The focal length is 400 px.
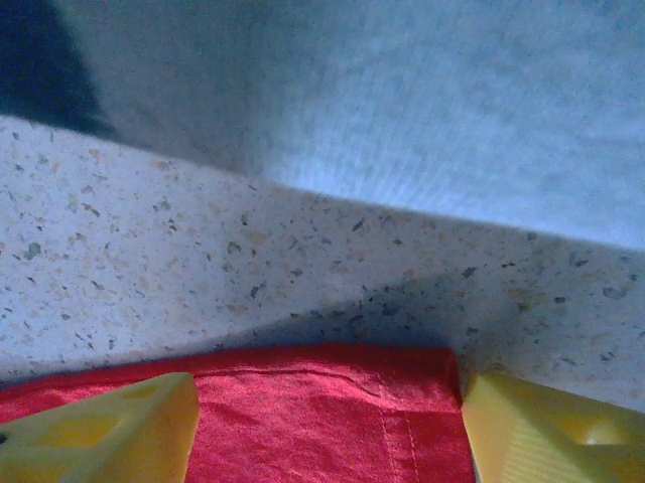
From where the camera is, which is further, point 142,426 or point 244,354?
point 244,354

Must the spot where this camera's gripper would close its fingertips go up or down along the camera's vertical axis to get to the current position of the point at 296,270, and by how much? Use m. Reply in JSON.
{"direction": "up", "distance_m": 0.029}

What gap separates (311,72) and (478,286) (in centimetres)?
5.7

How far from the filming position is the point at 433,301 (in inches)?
3.57

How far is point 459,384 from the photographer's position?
9.7 cm

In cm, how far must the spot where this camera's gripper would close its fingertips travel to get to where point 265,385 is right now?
2.2

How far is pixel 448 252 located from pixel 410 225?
0.010 metres

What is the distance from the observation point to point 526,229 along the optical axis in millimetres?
80

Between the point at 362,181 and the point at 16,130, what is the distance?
8.4 centimetres

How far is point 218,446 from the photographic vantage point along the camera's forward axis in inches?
4.68

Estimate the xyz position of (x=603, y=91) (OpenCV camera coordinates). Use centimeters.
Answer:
(4.8, -2.6, 6.7)

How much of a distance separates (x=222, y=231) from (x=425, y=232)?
0.047m

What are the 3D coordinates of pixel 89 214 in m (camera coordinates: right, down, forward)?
(-0.060, -0.008, 0.100)

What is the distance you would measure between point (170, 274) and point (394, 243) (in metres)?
0.058

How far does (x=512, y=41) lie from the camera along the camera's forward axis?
0.214 feet

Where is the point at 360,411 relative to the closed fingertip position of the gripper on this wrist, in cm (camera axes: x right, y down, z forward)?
(0.8, 0.9, 1.1)

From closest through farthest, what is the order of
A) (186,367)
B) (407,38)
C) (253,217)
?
(407,38) → (253,217) → (186,367)

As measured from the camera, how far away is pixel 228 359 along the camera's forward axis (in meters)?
0.108

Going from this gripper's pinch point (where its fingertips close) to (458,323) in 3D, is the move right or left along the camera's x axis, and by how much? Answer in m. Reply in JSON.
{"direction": "right", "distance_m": 0.030}

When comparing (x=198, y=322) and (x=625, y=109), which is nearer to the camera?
(x=625, y=109)

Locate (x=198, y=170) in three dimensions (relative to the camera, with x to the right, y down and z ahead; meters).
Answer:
(-0.029, -0.017, 0.089)

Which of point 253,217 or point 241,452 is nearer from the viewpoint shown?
point 253,217

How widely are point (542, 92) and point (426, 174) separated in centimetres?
2.4

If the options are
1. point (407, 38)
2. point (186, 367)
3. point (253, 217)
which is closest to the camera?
point (407, 38)

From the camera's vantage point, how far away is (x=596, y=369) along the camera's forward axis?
0.294 feet

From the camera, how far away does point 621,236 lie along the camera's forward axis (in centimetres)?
7.7

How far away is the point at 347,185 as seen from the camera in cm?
8.3
